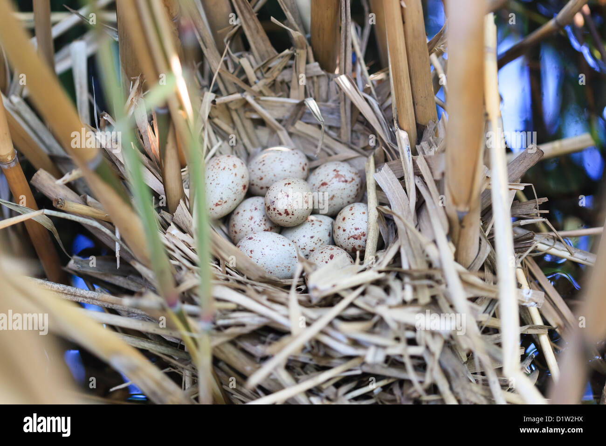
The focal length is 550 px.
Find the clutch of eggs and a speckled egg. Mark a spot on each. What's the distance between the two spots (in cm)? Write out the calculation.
Clutch of eggs: at (288, 209), depth ≈ 32.0 cm
Speckled egg: at (224, 184), depth ≈ 32.9 cm
Gap in the image plane ≈ 4.1 cm
Depth gap = 32.9 - 32.0 = 0.9 cm
Distance = sqrt(gap in the image plane^2 + depth gap^2) = sqrt(4.1^2 + 0.9^2) = 4.2 cm
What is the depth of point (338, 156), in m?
0.35
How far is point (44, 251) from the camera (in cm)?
30.0
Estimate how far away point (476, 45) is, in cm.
20.1
